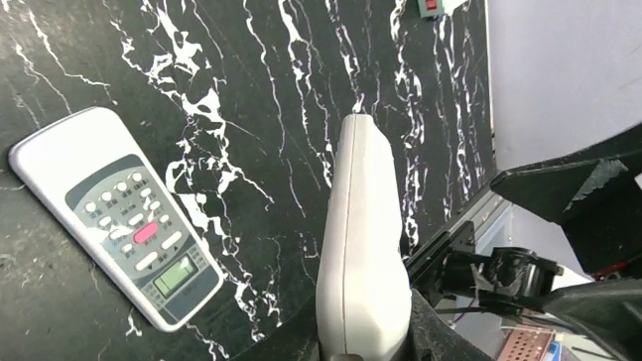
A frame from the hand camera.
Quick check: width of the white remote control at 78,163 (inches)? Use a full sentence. Edge to edge, the white remote control at 78,163 spans 2.1 inches.
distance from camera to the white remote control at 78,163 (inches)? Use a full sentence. In camera coordinates, the white remote control at 78,163 has a depth of 8.4 inches.
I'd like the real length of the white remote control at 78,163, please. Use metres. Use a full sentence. The real-world length of the white remote control at 78,163 comes to approximately 0.133 metres.
